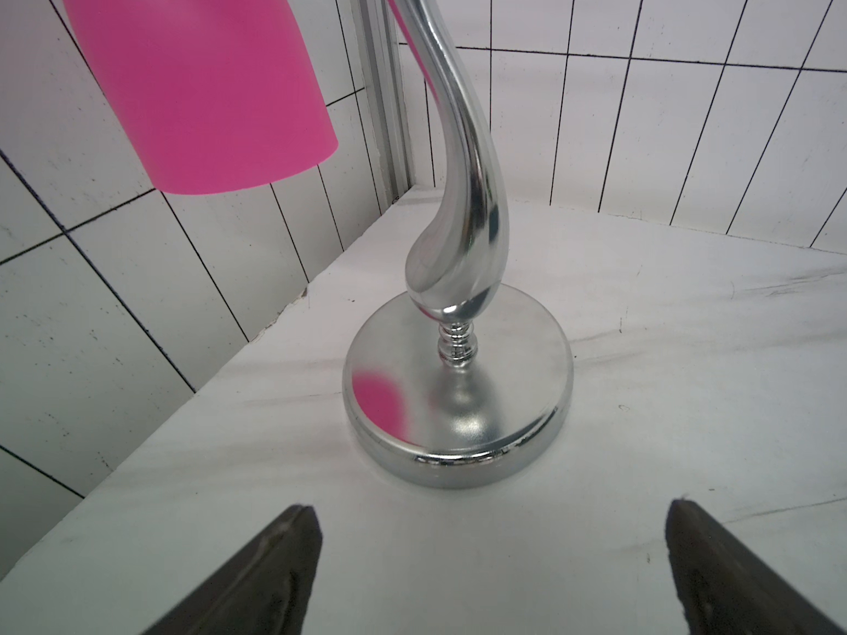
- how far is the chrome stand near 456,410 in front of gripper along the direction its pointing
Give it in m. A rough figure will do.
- 0.10 m.
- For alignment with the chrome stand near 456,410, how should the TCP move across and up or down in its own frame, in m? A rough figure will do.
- Left by 0.01 m; down by 0.05 m.
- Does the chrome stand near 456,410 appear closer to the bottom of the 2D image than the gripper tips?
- No.
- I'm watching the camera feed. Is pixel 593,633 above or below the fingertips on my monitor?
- Below.
